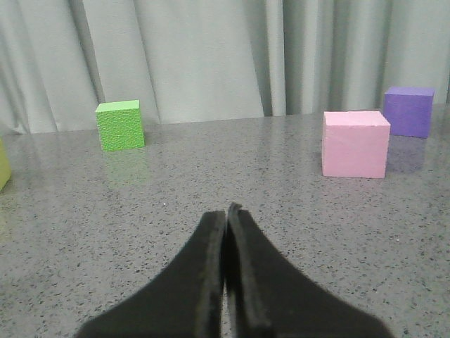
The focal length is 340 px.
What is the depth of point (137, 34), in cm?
58.4
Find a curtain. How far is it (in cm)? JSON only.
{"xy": [211, 56], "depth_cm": 61.0}
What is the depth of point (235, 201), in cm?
34.2
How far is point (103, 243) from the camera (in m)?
0.288
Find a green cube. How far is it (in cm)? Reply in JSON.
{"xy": [120, 124], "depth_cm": 49.9}
